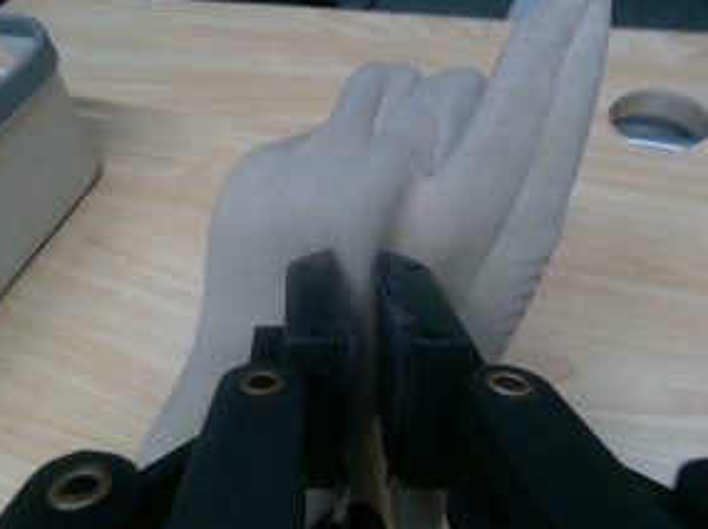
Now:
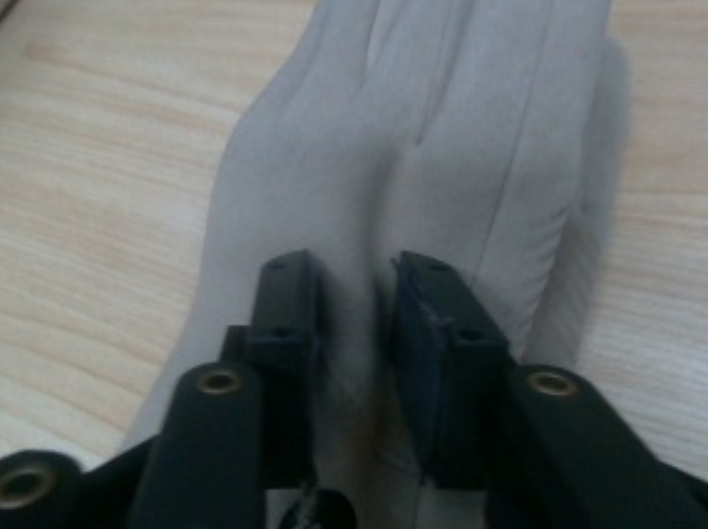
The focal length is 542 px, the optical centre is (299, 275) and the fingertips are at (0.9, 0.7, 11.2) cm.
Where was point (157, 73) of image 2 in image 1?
[182, 266]
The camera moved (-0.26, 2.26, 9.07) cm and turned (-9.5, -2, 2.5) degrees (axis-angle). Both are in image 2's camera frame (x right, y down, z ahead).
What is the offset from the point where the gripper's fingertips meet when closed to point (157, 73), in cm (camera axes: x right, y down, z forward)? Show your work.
In image 1: (182, 266)
Lens distortion: small
Corrected for the turn = (182, 266) rotated by (9.5, 2, -2.5) degrees = (198, 180)
Parallax in y = 180 - 73 = 107 px
Pixels from centre = 180 - 275 = -95 px
Depth = (focal length * move down - pixels from centre * move ahead) / parallax = (542 * 2.26 - (-95) * 9.07) / 107 = (1224.92 - (-861.65)) / 107 = 2086.57 / 107 = 19.5 cm
Right of the camera = (x - centre x) * depth / focal length = (157 - 299) * 19.5 / 542 = -5.1 cm
Down from the camera = (y - centre y) * depth / focal length = (73 - 275) * 19.5 / 542 = -7.3 cm
From the fingertips = (right, down, depth) - fingertips = (-5.1, -7.3, 19.5) - (0.9, 0.7, 11.2) = (-6.0, -8.0, 8.3) cm
Would the fingertips close on that exact spot? no
